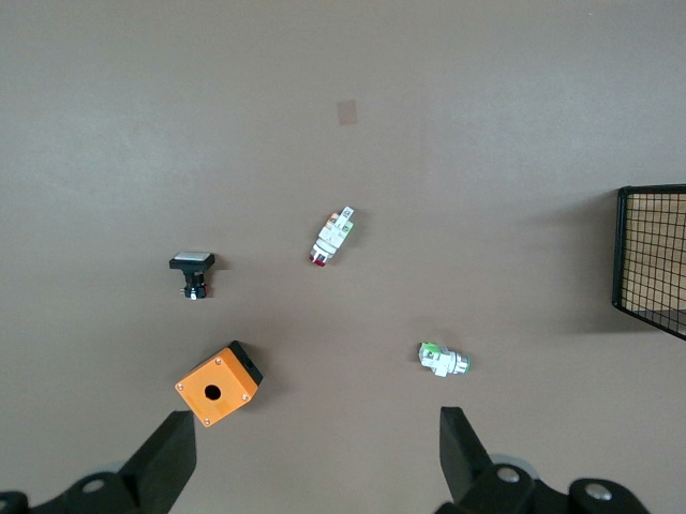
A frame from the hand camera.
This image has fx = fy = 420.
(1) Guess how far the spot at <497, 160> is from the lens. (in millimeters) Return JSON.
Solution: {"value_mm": 526}
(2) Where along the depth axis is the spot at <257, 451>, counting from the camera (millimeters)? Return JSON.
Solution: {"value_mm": 620}
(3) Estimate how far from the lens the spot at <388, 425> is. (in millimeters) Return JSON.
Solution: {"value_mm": 600}
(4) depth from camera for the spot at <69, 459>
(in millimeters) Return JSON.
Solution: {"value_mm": 642}
